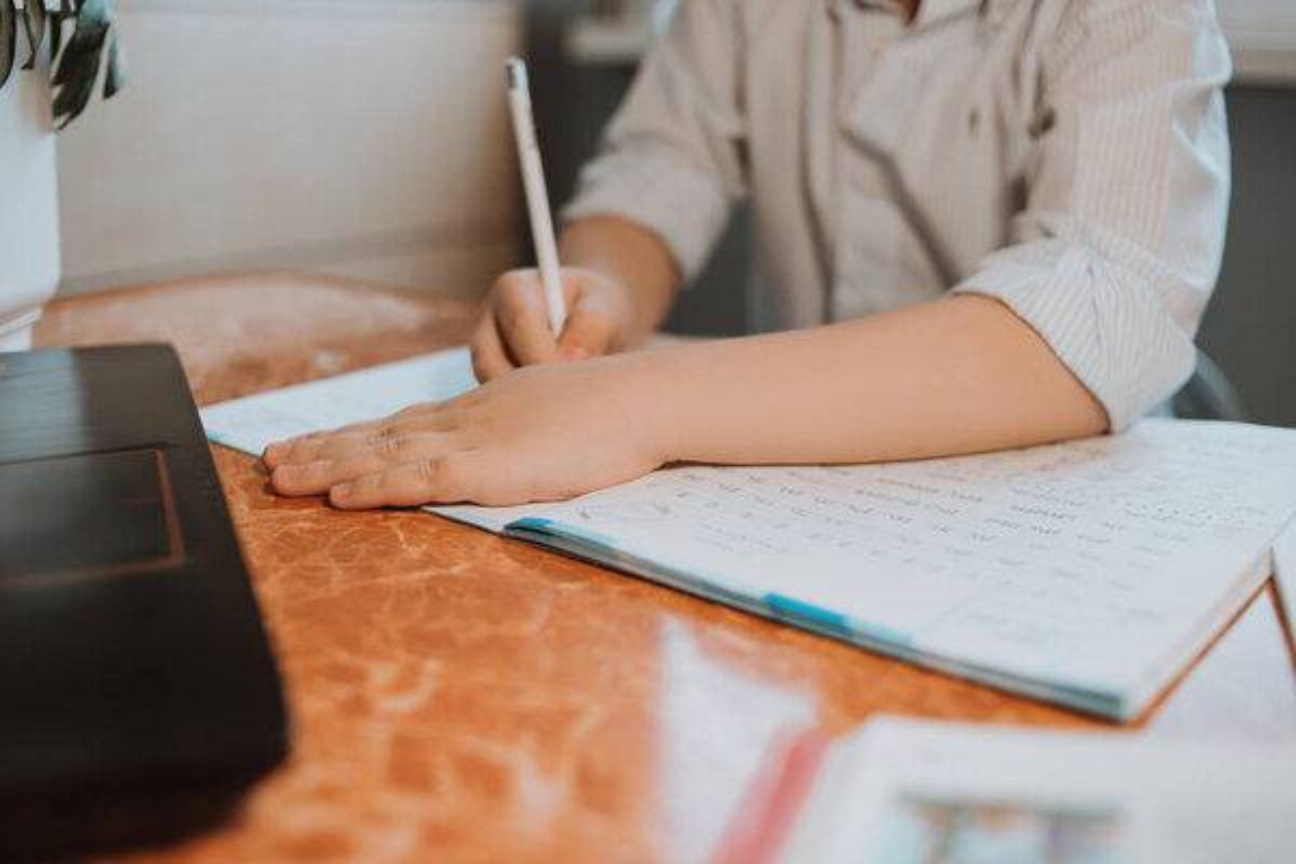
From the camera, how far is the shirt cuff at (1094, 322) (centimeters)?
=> 72.8 cm
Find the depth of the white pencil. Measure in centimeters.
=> 76.3 cm
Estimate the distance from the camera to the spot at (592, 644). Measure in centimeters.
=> 54.4 cm
